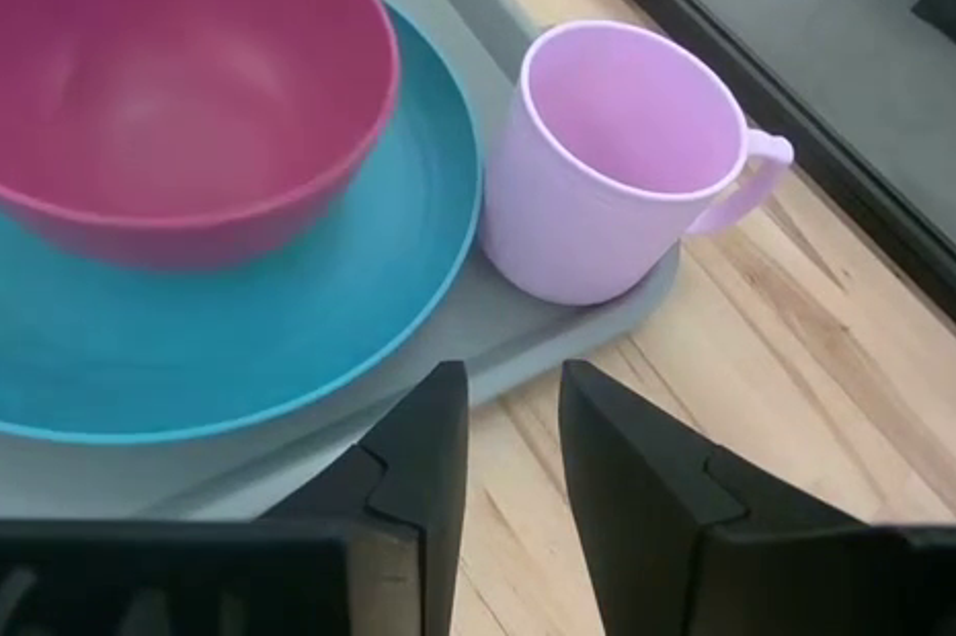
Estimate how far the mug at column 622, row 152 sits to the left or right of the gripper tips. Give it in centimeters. 6.5 cm right
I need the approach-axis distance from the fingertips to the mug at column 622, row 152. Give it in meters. 0.195 m
